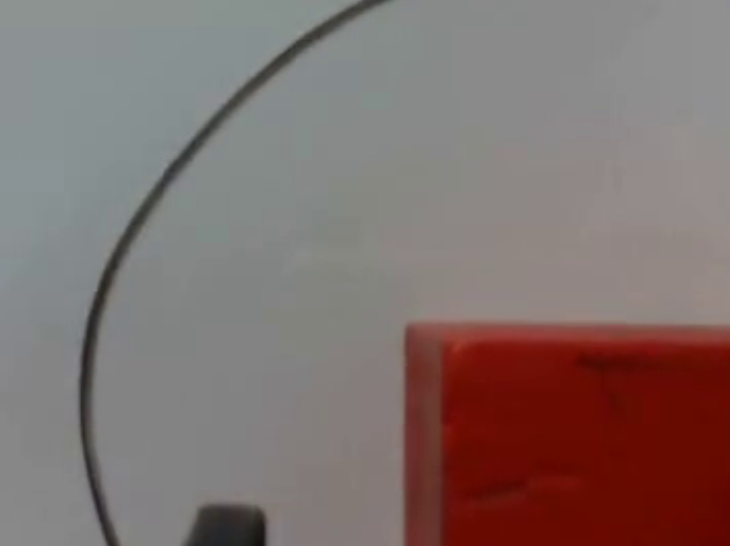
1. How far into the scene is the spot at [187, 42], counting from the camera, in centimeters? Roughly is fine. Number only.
16
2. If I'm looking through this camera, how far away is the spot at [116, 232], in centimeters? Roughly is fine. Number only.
16
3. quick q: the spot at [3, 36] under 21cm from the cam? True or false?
True.
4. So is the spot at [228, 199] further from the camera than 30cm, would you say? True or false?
False.
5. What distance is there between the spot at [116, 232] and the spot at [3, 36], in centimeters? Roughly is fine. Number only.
3
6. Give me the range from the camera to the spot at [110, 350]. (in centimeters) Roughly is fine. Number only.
15
